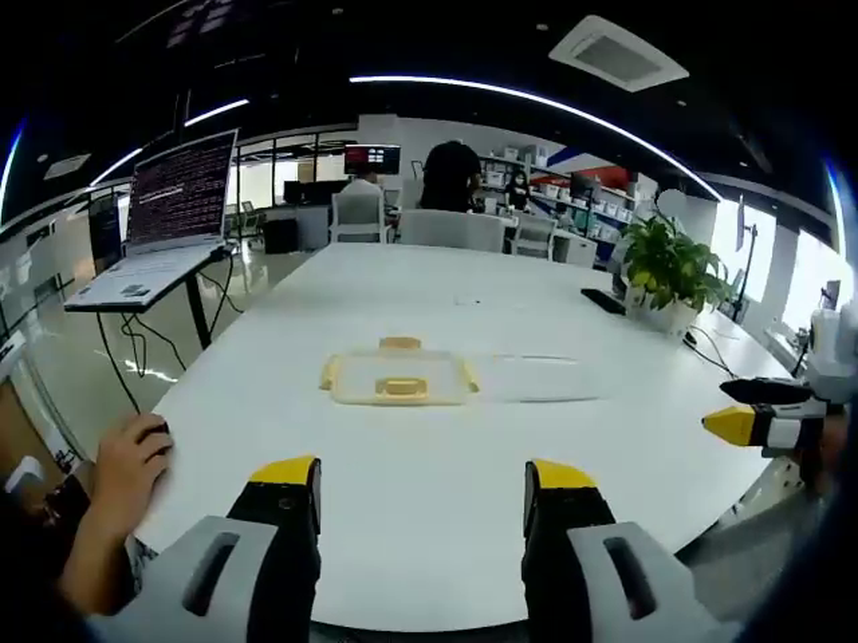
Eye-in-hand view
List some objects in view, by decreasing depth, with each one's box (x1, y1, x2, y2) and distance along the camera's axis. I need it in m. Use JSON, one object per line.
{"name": "computer monitor", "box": [303, 181, 349, 205], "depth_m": 4.297}
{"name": "computer monitor", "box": [283, 181, 304, 205], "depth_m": 4.169}
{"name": "white office chair", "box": [512, 213, 556, 260], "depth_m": 2.937}
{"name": "computer monitor", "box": [345, 145, 401, 175], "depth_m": 2.816}
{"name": "white office chair", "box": [330, 192, 387, 244], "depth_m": 2.312}
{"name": "white office chair", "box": [398, 209, 504, 253], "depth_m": 1.163}
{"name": "clear plastic container", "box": [322, 347, 476, 406], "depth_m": 0.370}

